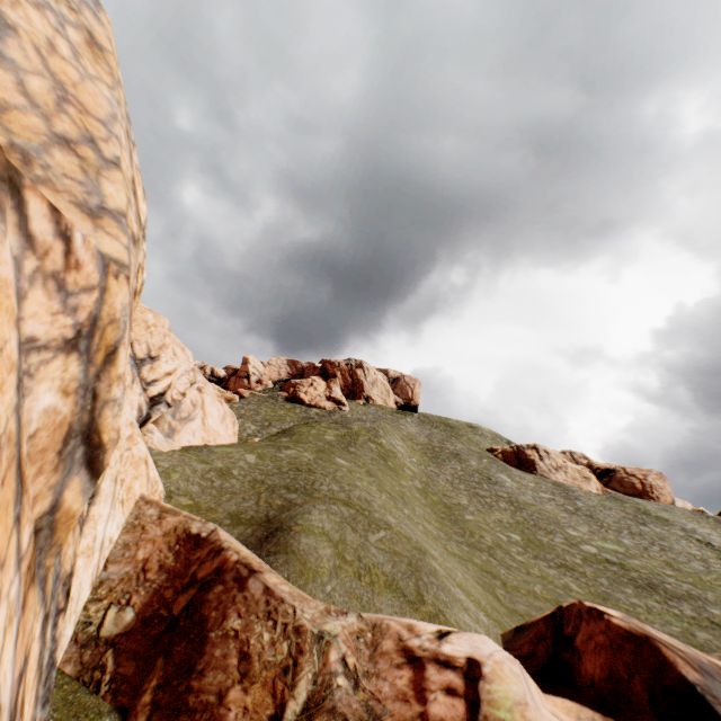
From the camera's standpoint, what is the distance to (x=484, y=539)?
25172 mm

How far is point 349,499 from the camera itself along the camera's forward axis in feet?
58.2

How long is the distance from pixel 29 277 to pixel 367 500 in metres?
17.1

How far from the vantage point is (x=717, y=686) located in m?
8.73

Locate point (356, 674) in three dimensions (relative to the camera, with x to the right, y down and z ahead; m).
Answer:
(-0.08, 6.59, 7.57)

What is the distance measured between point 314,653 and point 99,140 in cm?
1061

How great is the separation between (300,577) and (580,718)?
25.6ft

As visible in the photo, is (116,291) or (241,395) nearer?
(116,291)

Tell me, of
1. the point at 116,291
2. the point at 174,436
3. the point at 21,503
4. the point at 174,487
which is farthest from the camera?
the point at 174,436

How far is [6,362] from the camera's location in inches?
130

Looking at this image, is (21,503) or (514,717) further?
(514,717)

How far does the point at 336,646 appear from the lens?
8.04 meters

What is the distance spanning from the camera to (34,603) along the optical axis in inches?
183

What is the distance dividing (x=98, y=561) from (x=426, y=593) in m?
10.2

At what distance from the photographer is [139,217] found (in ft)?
22.7

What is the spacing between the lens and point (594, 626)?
10.4 m

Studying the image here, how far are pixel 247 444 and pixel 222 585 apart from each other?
1805cm

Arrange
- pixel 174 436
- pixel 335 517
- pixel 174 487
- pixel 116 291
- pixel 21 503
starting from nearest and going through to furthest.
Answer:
1. pixel 21 503
2. pixel 116 291
3. pixel 335 517
4. pixel 174 487
5. pixel 174 436

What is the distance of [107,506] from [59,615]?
4822mm

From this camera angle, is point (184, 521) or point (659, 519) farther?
point (659, 519)

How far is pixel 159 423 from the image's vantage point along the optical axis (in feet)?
72.2

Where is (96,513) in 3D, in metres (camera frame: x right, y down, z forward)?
(-7.24, 4.18, 9.88)

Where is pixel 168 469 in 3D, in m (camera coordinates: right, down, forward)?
(-9.34, 5.29, 17.53)
